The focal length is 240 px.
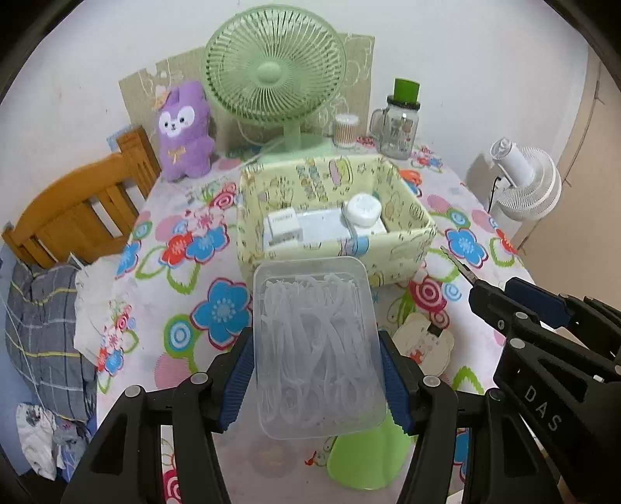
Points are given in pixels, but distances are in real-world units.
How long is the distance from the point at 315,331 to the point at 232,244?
0.264 m

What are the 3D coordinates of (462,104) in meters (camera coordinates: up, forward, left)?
(0.497, 0.475, -0.442)

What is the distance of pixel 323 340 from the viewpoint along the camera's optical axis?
0.112m

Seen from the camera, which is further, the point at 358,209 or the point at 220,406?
the point at 358,209

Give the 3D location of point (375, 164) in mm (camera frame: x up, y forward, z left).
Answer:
(151, 304, -87)

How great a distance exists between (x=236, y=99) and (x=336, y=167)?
0.191 m

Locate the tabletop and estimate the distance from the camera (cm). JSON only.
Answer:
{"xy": [175, 271], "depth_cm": 31.1}

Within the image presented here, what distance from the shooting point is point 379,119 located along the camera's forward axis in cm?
43.1

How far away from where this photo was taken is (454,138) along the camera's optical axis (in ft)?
1.896

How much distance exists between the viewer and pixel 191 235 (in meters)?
0.352

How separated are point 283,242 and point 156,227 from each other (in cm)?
26.9

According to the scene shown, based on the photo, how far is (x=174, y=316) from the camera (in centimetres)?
27.0

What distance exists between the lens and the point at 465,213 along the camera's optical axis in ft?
1.231

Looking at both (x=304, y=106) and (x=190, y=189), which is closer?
(x=304, y=106)

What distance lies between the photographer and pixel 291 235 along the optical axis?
1.004 feet

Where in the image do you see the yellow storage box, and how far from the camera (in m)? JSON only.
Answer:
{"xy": [388, 252], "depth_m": 0.222}

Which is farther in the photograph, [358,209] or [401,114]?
[401,114]

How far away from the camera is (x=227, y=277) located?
0.304 metres

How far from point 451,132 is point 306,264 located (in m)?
0.749
